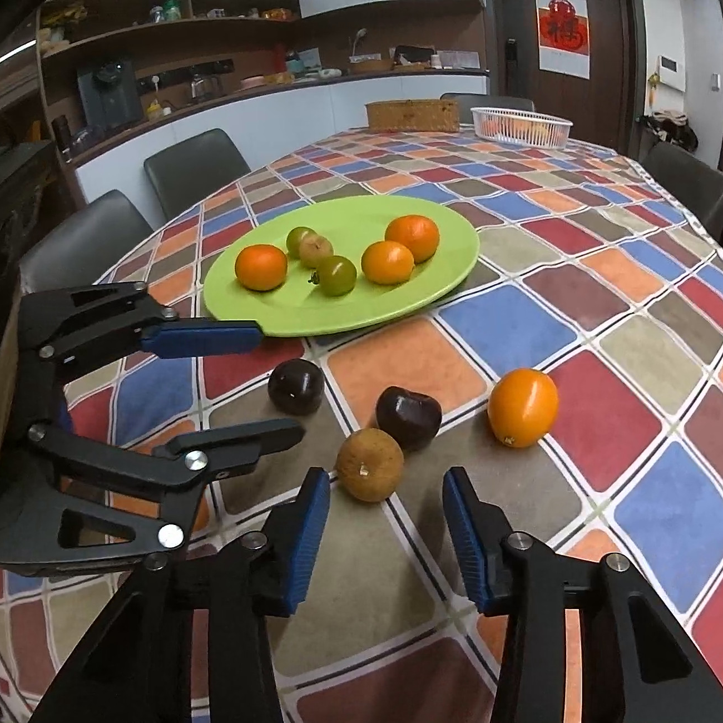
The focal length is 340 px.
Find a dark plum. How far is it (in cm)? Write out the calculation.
Location: (295, 385)
Edge pixels: (267, 383), (324, 390)
Span in the image = √((324 − 267)² + (390 − 383)²) = 57 px
Actual span ≈ 2.9 cm
Distance = focal length × actual span / span in the image = 340 × 2.9 / 57 = 17.3 cm
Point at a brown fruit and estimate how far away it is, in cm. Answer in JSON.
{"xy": [370, 464], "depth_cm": 12.4}
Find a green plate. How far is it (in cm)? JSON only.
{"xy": [455, 243], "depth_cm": 23.9}
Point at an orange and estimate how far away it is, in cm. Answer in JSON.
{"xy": [522, 408], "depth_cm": 13.3}
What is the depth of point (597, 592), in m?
0.061
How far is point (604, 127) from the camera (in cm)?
140.5
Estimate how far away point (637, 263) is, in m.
0.247
